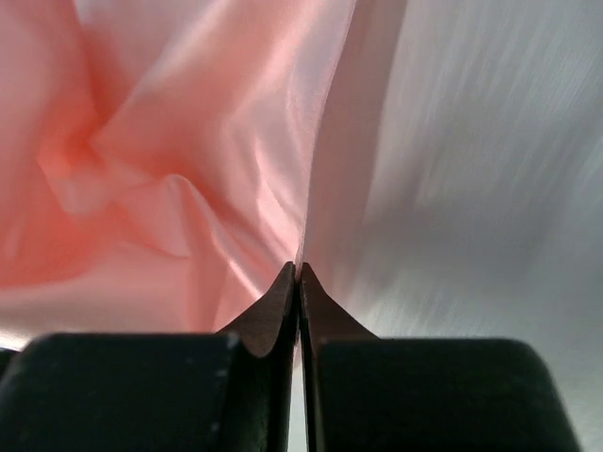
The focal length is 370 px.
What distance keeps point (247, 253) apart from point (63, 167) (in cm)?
10.2

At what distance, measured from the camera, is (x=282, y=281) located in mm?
119

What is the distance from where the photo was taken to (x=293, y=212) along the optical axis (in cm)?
15.0

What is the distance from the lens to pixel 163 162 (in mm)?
168

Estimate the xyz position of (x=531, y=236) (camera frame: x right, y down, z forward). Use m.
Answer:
(0.064, 0.003, 0.102)

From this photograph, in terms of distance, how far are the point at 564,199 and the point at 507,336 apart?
0.05 m

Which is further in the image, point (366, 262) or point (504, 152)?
point (366, 262)

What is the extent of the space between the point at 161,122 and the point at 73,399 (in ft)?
0.49

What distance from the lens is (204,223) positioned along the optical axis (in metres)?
0.17

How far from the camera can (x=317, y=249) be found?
0.15m

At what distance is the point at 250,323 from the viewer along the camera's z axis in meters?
0.09

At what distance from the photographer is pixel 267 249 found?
0.16m

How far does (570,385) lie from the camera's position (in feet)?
0.35

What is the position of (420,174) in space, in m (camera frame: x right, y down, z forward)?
(0.038, -0.016, 0.118)

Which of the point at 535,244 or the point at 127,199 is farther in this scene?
the point at 127,199

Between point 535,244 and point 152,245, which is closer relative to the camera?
point 535,244

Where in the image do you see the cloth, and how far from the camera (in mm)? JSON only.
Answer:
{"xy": [170, 160], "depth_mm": 167}
